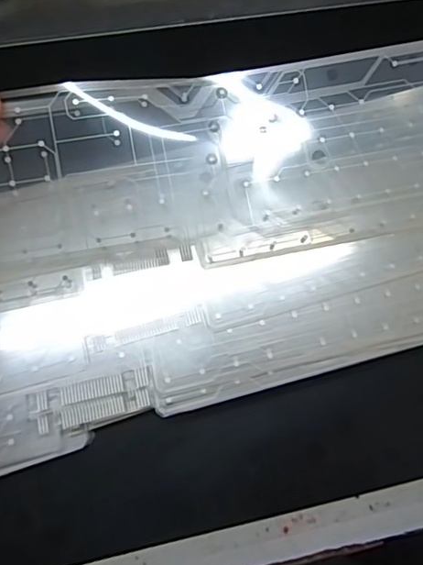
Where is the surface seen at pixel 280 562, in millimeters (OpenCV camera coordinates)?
(37, 142, 298)

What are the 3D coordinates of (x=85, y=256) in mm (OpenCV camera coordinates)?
(-71, -17, 302)

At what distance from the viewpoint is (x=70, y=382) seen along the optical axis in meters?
0.290

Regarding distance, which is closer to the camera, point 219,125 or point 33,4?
point 219,125

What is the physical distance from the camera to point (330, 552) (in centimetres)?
30.0

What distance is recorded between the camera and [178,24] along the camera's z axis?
1.174 feet

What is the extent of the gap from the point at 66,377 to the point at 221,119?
6.54 inches

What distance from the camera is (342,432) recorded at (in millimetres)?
311

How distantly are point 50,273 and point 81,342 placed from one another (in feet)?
0.140

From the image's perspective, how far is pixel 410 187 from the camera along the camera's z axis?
303 millimetres

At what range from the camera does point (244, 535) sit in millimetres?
300

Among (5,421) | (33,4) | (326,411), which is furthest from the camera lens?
(33,4)

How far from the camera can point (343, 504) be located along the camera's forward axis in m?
0.304

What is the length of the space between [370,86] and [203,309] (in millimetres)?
166

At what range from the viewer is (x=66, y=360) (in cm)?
29.0

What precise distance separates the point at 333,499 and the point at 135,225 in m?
0.187

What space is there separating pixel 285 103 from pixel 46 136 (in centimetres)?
13.8

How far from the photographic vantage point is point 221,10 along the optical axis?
363mm

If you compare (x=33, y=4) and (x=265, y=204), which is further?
(x=33, y=4)

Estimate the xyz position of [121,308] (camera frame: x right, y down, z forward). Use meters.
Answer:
(-0.049, 0.012, 0.296)

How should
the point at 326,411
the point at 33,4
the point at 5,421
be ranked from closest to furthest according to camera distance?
the point at 5,421 < the point at 326,411 < the point at 33,4

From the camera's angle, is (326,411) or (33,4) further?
(33,4)

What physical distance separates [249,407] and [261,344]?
0.044 metres
